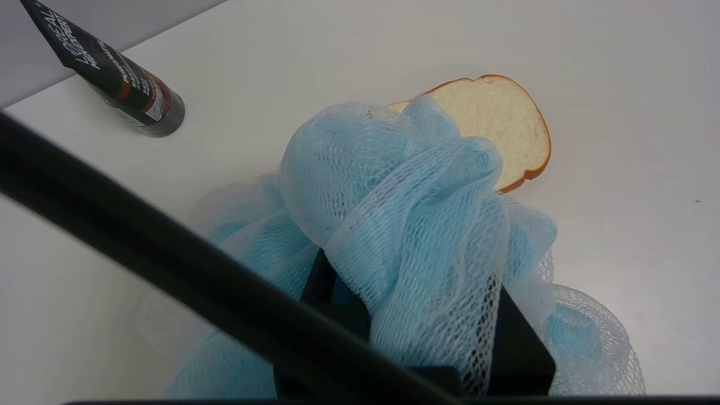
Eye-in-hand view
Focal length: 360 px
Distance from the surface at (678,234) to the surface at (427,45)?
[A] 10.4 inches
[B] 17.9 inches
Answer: A
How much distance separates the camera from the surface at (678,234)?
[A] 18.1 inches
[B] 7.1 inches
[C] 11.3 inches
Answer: C
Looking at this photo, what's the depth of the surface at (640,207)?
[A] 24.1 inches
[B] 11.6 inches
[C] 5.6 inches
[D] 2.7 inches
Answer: B
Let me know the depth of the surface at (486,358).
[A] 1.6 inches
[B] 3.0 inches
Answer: B
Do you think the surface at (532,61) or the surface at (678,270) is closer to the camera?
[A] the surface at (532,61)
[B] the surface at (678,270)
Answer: B
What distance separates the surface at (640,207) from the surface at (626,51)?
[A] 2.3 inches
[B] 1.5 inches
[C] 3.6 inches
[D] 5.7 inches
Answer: D
